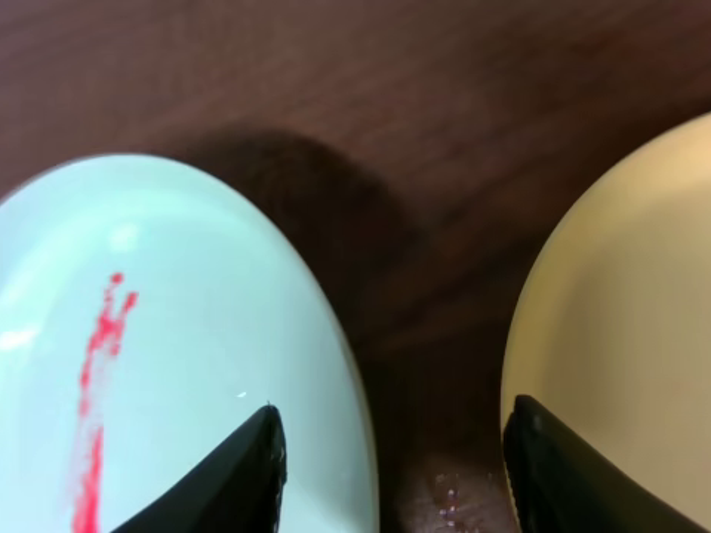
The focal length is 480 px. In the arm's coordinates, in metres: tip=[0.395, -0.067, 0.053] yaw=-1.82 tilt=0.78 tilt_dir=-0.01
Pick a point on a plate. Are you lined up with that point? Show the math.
Plate: at (686, 342)
Spot straight below the gripper: (429, 435)
Offset right in the image ≈ 0.077 m
Offset up in the image ≈ 0.026 m
Image right, in the arm's axes = (cos(yaw), sin(yaw)) = (cos(-1.82), sin(-1.82)) = (-0.247, -0.969)
Image up, in the arm's axes = (-sin(yaw), cos(yaw)) = (0.969, -0.247)
Move = offset right × image right + offset up × image up = 0.077 × (-0.247, -0.969) + 0.026 × (0.969, -0.247) = (0.006, -0.081) m
Target = tip + move = (0.395, -0.067) + (0.006, -0.081) = (0.401, -0.148) m
Distance to move = √(0.006² + (-0.081)²) = 0.081 m
Lined up (within 0.02 m)? 0.081 ≥ 0.02, so no
